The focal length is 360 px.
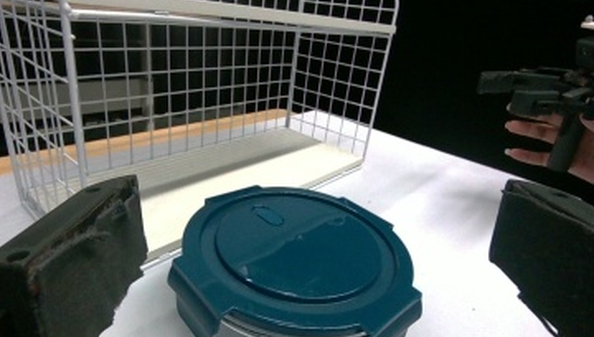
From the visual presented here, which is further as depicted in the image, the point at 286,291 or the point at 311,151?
the point at 311,151

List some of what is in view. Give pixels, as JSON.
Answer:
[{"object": "round glass container", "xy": [294, 281]}]

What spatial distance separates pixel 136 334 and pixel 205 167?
0.769ft

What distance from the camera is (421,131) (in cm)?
78.3

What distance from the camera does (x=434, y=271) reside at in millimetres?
337

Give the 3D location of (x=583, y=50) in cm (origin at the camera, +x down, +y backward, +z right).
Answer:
(-13.2, -41.4, 32.0)

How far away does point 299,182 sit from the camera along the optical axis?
1.448 feet

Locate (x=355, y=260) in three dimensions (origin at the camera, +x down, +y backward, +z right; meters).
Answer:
(0.058, -0.227, 0.037)

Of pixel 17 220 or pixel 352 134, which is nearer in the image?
pixel 17 220

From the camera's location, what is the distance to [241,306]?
18.5cm

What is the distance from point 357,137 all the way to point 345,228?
42.9cm

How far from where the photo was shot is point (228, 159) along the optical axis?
18.43 inches

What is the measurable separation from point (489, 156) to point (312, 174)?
425 millimetres

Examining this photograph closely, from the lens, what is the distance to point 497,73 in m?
0.45

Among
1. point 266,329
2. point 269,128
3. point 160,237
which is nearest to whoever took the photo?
point 266,329

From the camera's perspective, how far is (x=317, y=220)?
263mm

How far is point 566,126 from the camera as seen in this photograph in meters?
0.43

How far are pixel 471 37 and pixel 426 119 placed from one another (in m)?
0.17
